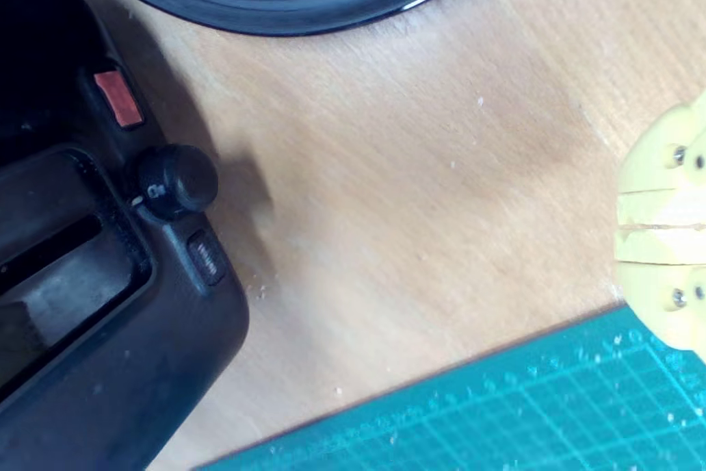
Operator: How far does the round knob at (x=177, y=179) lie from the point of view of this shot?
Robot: 23.4cm
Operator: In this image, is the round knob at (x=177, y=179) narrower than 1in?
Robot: No
